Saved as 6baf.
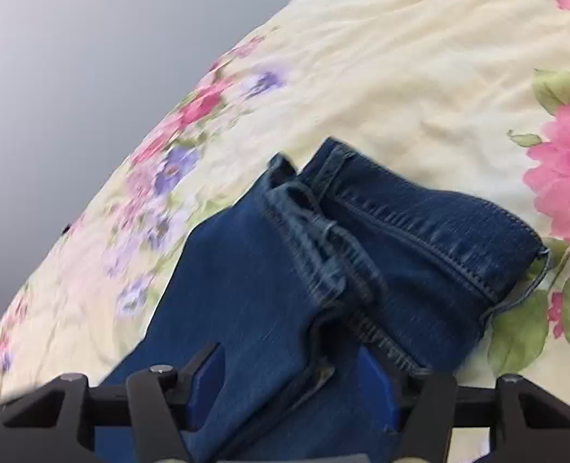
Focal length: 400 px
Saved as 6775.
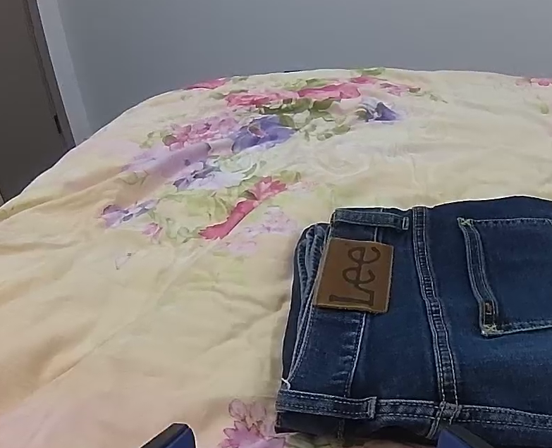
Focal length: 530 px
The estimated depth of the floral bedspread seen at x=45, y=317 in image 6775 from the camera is 43.0 centimetres.
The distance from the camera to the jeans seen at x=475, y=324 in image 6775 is 31.2 centimetres.
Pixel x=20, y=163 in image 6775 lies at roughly 244.8 centimetres from the camera.
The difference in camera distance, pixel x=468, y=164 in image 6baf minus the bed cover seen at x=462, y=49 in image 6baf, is -4.9 centimetres.
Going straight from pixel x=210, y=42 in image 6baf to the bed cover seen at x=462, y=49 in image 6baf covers 162.4 centimetres.
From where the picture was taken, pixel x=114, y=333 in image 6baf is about 46.4 centimetres away.
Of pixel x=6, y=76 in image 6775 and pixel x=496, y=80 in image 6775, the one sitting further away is pixel x=6, y=76 in image 6775.
